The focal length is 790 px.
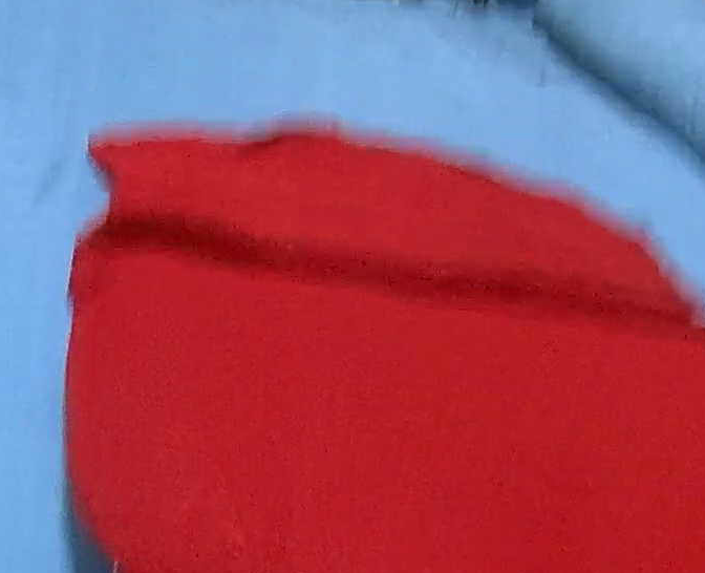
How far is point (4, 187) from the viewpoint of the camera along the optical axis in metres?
0.433

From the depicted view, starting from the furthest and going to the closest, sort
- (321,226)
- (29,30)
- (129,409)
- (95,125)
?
1. (29,30)
2. (95,125)
3. (321,226)
4. (129,409)

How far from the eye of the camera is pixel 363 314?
0.389 m

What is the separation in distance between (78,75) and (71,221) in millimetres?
278

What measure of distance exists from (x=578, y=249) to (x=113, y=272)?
0.320 meters

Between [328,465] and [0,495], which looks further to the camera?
[328,465]

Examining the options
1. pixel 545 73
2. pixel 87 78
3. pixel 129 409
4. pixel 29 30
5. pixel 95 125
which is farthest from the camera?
pixel 545 73

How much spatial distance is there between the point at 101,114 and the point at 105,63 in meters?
0.140

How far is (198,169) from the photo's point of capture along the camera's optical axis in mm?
492

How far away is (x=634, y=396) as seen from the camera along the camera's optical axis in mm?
403

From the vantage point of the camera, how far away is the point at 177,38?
801mm

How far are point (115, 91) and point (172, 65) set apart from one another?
0.105 meters

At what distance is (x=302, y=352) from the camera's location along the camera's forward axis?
349mm

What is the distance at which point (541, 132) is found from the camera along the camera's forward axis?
84.9cm

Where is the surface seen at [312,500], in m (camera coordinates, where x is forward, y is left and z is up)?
(0.271, 0.014, -0.076)

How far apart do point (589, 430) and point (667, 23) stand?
38.08 inches

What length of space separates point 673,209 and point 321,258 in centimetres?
48.0

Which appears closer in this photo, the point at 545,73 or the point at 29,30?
the point at 29,30

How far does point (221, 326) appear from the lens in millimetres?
348

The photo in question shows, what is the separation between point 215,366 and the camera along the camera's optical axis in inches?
12.68

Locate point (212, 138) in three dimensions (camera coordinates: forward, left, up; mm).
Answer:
(551, 96, 109)

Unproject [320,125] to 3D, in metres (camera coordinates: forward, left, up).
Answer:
(0.627, 0.023, 0.131)

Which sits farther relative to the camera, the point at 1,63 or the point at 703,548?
the point at 1,63
